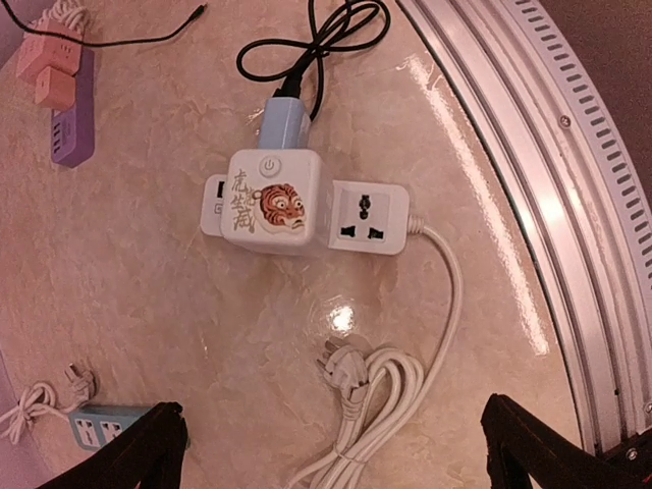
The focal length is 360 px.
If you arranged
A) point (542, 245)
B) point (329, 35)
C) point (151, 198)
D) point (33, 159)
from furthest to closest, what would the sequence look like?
point (33, 159) > point (151, 198) > point (329, 35) > point (542, 245)

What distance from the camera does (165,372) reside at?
12.39 inches

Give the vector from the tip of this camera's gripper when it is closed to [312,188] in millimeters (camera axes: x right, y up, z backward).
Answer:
(-9, 81, -100)

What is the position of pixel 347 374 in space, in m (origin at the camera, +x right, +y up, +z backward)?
(0.015, -0.092, -0.247)

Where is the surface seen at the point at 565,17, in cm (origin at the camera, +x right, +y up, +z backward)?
(22.5, 21.5, -23.9)

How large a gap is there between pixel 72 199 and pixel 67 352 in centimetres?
18.6

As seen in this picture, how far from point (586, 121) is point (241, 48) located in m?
0.320

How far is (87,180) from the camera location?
13.44 inches

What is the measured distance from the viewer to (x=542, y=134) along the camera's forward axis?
0.815ft

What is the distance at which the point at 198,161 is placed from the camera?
31.0 cm

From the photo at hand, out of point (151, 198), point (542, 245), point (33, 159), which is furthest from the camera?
point (33, 159)

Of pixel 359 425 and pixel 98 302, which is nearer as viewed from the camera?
pixel 359 425

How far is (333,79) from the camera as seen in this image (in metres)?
0.285

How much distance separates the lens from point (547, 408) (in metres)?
0.243

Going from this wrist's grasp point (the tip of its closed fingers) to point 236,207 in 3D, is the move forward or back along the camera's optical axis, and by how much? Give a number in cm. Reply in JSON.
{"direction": "forward", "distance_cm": 10.5}

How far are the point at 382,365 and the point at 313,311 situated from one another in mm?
70

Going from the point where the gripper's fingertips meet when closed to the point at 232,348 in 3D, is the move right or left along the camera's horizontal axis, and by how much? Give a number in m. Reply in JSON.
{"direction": "left", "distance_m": 0.084}

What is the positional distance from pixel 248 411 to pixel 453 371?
0.182 m

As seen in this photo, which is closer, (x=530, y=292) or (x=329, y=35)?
(x=530, y=292)

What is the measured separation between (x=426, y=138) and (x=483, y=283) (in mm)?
122

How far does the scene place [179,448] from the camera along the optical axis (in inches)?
3.59

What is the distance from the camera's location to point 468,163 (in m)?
0.262

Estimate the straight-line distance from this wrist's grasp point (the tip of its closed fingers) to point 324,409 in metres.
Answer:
0.207

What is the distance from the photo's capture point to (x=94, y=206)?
0.337 meters

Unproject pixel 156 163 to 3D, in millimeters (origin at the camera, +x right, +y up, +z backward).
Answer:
(-167, 80, -320)

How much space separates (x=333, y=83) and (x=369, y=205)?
11.9 centimetres

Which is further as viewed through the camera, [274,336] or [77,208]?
[77,208]
